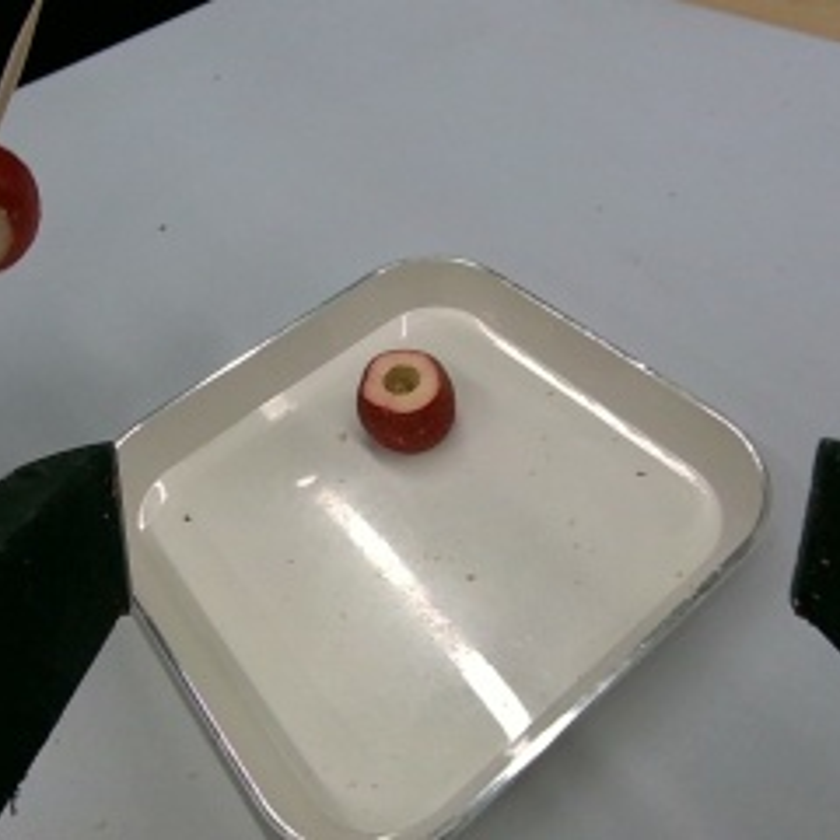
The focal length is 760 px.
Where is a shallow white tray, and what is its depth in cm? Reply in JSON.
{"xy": [400, 603], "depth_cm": 20.3}
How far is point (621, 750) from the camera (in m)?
0.173
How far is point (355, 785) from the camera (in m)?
0.176
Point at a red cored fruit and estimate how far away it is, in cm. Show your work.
Location: (404, 397)
Endpoints: (406, 351), (406, 453)
Apparent span = 453 − 351 = 102 px
Real span ≈ 3.1 cm
Depth = focal length × real span ÷ apparent span = 760 × 3.1 ÷ 102 = 23.1 cm
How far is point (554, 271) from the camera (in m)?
0.280
